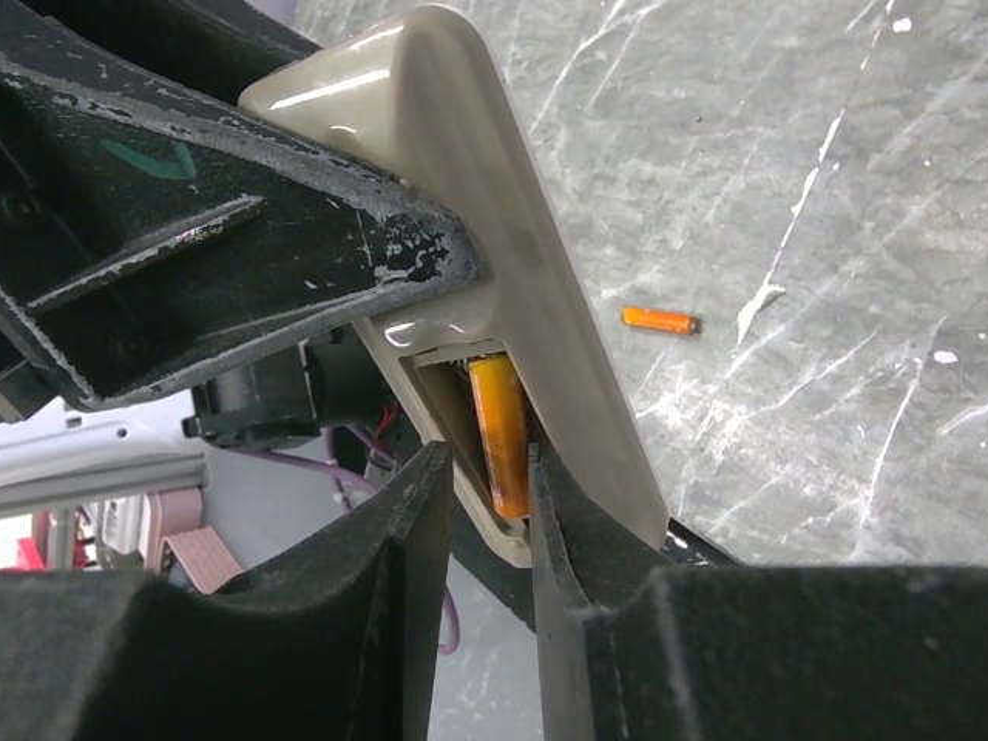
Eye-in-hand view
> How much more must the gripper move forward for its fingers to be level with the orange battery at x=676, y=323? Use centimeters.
16cm
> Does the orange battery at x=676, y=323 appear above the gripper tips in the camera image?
yes
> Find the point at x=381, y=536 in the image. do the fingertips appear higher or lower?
higher
